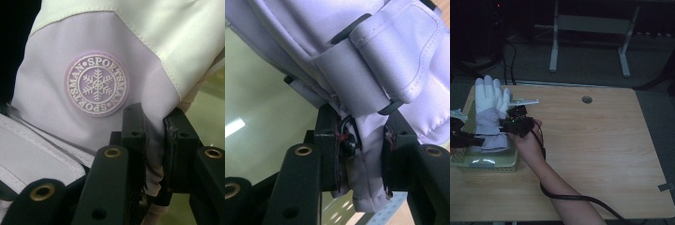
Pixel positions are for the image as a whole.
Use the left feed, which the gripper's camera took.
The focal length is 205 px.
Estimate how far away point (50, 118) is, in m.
0.11
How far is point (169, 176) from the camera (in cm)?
8.4
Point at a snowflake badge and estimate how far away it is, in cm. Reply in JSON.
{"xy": [97, 84], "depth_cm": 9.6}
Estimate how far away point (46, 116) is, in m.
0.11
